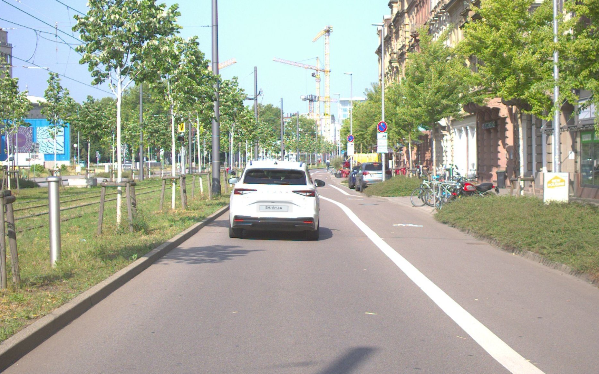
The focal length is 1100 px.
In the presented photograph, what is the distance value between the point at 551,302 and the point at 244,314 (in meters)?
3.88

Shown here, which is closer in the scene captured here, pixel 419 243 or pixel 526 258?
pixel 526 258

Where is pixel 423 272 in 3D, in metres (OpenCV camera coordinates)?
(1.80, 1.22, 15.96)

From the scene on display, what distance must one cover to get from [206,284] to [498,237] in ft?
35.6

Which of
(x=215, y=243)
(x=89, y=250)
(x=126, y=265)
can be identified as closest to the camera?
(x=126, y=265)

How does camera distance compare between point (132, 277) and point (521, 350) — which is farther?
point (132, 277)

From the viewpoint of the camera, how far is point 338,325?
34.3 feet

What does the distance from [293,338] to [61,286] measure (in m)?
3.73

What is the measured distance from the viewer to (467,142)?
2982 inches

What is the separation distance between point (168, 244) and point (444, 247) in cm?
554

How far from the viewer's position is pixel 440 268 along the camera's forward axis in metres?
16.5

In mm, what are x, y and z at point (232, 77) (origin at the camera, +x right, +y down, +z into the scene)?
(-3141, -5104, 51690)

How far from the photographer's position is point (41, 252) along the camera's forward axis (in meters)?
18.1

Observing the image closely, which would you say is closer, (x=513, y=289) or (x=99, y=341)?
(x=99, y=341)

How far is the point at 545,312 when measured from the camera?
468 inches

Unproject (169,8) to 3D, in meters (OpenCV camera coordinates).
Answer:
(-2.55, -3.48, 21.69)

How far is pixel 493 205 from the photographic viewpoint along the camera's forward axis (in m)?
28.3

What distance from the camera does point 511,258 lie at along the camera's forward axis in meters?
18.8

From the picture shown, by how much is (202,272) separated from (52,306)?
4611 mm

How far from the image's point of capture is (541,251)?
19152 mm

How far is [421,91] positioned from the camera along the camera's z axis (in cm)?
5221

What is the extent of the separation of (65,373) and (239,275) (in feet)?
22.5

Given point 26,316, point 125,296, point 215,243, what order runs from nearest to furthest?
1. point 26,316
2. point 125,296
3. point 215,243
